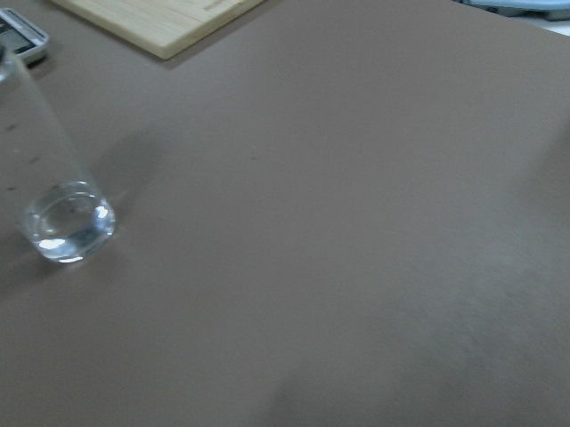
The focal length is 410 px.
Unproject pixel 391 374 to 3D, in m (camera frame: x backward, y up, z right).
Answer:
(-0.247, -0.097, 0.063)

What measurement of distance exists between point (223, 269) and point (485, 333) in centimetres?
17.9

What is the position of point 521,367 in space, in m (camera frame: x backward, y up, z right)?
(-0.243, -0.092, 0.139)

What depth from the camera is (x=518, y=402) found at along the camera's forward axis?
232 mm

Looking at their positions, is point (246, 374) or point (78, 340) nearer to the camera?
point (246, 374)

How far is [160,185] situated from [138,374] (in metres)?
0.160

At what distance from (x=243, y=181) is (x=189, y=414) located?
0.183 metres

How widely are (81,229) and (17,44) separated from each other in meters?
0.325

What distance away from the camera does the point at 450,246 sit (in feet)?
0.972

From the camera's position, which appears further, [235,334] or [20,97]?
[235,334]

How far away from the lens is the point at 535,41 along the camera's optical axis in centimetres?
44.0

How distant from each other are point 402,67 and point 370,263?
24.1cm

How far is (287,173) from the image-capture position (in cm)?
35.3

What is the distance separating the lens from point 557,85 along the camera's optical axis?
0.393 m

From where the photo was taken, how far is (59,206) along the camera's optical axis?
0.282 meters

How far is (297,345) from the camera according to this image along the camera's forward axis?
26.2 cm

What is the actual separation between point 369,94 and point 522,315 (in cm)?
24.3

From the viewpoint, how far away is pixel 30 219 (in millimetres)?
281

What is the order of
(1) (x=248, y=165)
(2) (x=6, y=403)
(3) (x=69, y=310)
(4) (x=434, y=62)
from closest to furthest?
(2) (x=6, y=403)
(3) (x=69, y=310)
(1) (x=248, y=165)
(4) (x=434, y=62)

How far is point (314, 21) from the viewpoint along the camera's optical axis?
0.502m

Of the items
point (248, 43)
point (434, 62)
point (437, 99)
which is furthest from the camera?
point (248, 43)

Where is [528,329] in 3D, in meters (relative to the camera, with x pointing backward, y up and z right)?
(-0.256, -0.073, 0.151)
